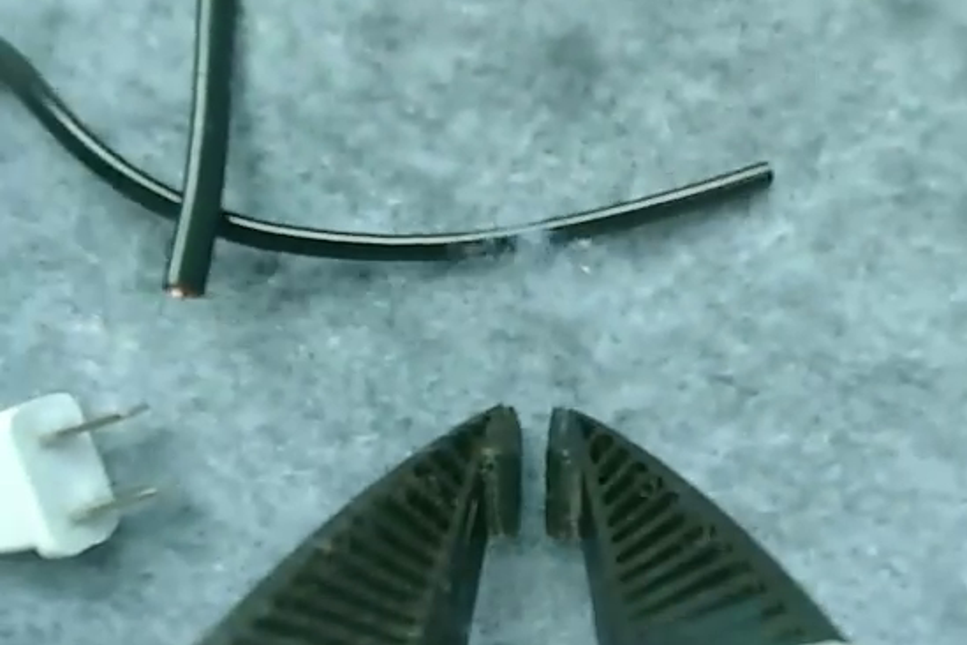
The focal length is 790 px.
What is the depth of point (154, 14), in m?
0.120
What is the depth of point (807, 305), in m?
0.117
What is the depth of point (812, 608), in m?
0.086
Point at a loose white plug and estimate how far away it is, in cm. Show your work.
Location: (53, 473)
Edge pixels: (77, 406), (77, 552)
Apparent span = 552 − 406 = 146 px
True span ≈ 2.2 cm
Distance from the camera = focal length × true span ÷ apparent span = 790 × 2.2 ÷ 146 = 11.9 cm
